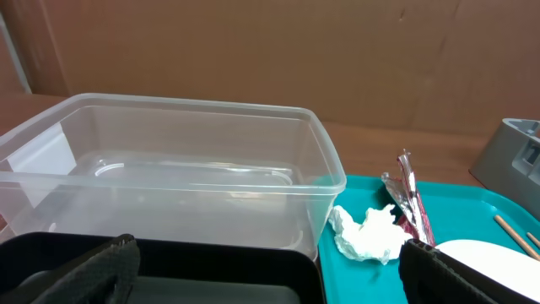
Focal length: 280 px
Input: From the fingertips, how far forward (along the gripper axis) is the chopstick located at [509, 229]?
1) 116 millimetres
2) 204 millimetres
Output: 2
Input: Is the chopstick located at [509, 229] leftward or rightward of the gripper?
1) right
2) left
Output: 1
